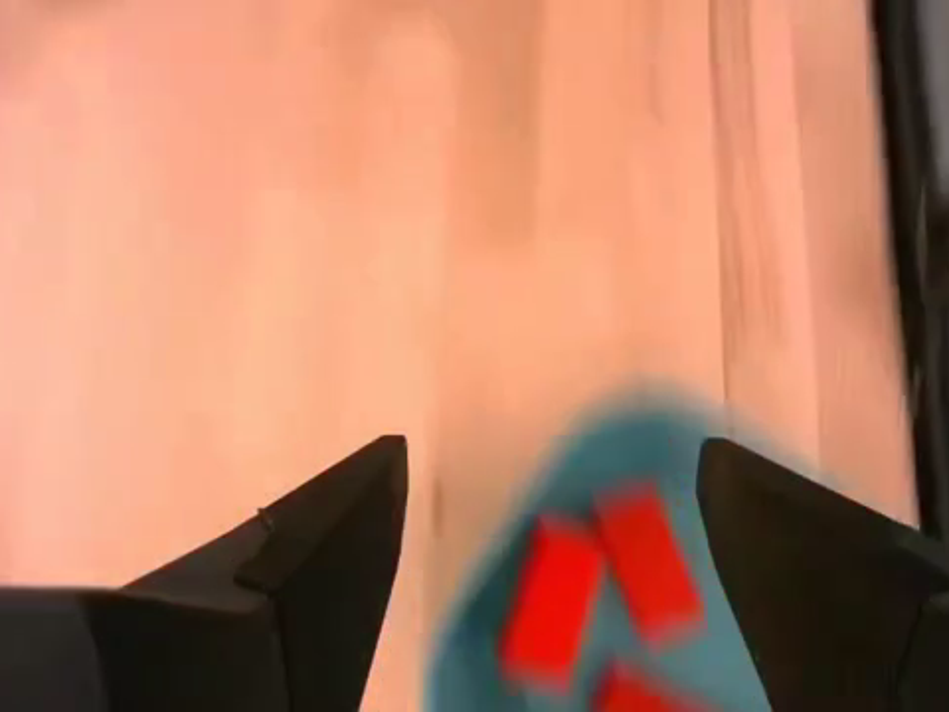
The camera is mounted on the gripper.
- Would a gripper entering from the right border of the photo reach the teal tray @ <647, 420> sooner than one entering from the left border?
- Yes.
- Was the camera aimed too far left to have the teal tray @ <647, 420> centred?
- Yes.
